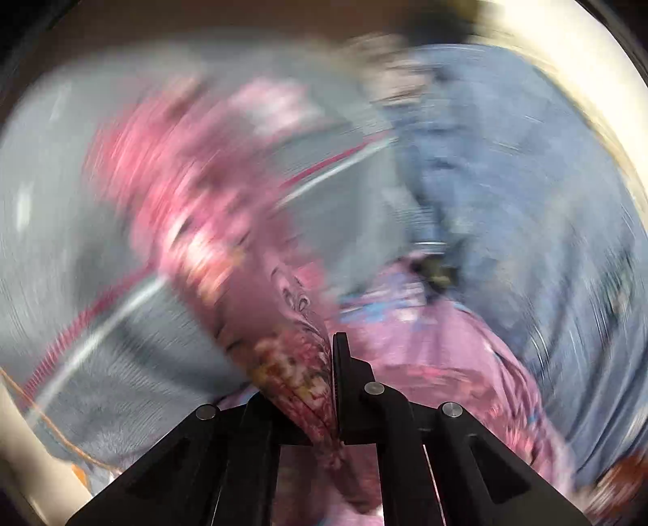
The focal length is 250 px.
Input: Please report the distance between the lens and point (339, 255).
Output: Point (339, 255) sits about 249 mm away.
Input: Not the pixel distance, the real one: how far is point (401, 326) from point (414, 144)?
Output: Approximately 256 mm.
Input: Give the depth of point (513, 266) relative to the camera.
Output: Around 288 mm.
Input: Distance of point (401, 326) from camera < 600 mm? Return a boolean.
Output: true
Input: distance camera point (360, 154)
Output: The depth is 268 mm.
